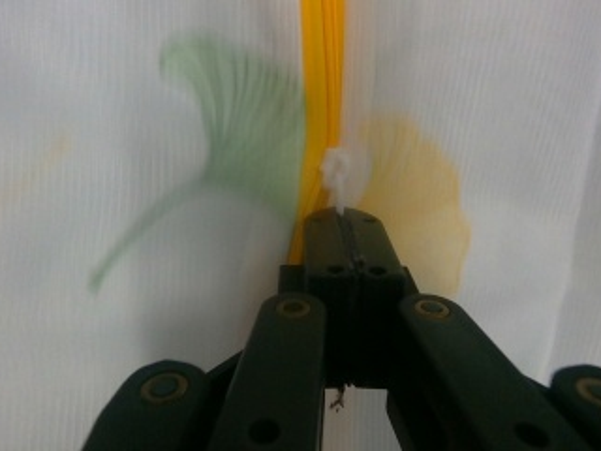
### Estimate how far the spot at pixel x=224, y=250 lies from the spot at pixel x=292, y=294 in the physical scene. In cm, please.
Approx. 3.8 cm.

### Who is nearer to the camera, the spot at pixel x=158, y=151 or the spot at pixel x=292, y=294?
The spot at pixel x=292, y=294.

### distance from camera to the spot at pixel x=77, y=388 in cm?
Approx. 11.0 cm.

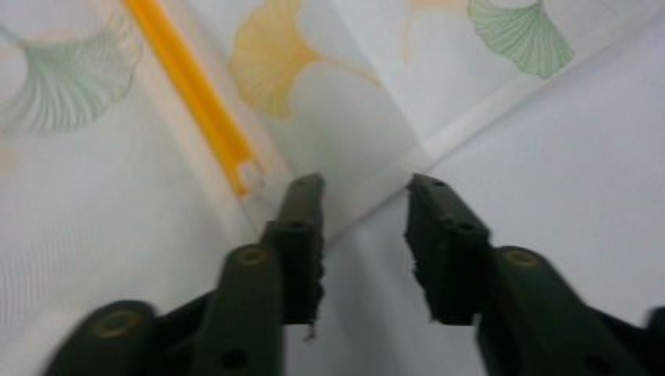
### Estimate how far the spot at pixel x=450, y=310 lies from the spot at pixel x=245, y=74 in the physical scene. In cm, please.
Approx. 11.1 cm.

### Who is nearer to the camera, the spot at pixel x=71, y=274 or the spot at pixel x=389, y=240?
The spot at pixel x=71, y=274.

### distance from camera to the spot at pixel x=328, y=144 in cm?
Approx. 13.7 cm.

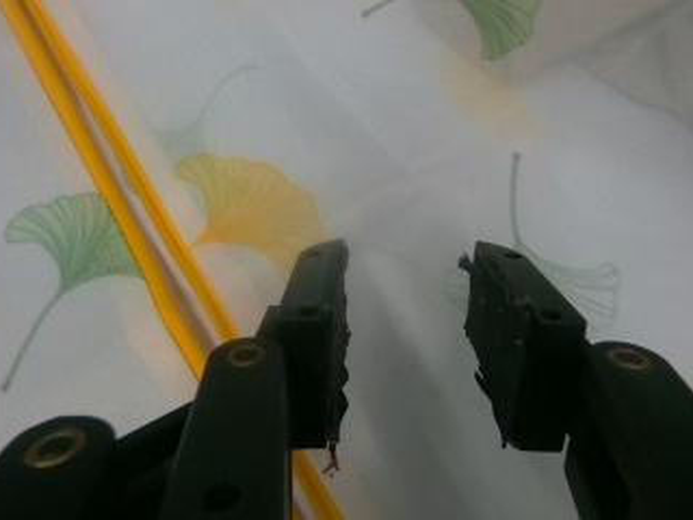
### Estimate how far the spot at pixel x=187, y=382 lies from the spot at pixel x=211, y=308 in the physical scene. In cm, please.
Approx. 2.1 cm.

### Who is nearer to the camera, the spot at pixel x=57, y=237 or the spot at pixel x=310, y=475?
The spot at pixel x=310, y=475.

### distance from camera to the spot at pixel x=187, y=382 in cm?
Approx. 13.1 cm.

